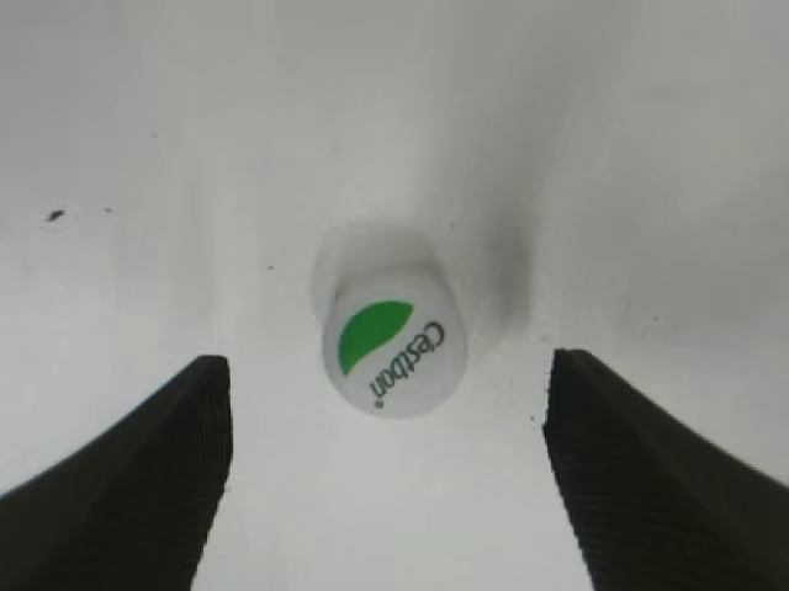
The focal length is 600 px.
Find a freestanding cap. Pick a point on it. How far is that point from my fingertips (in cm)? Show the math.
Where the fingertips would meet: pixel (391, 399), depth ≈ 12.1 cm
Freestanding cap: pixel (393, 350), depth ≈ 12.2 cm
Forward = object depth − fingertip depth = 12.2 − 12.1 = 0.1 cm
Right of the fingertips ≈ 0.0 cm
Down from the fingertips ≈ -1.0 cm
Total distance = √(forward² + right² + down²) = √(0.1² + 0.0² + (-1.0)²) = 1.0 cm
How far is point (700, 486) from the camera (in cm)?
7.4
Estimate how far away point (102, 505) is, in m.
0.071
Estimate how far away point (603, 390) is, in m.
0.099
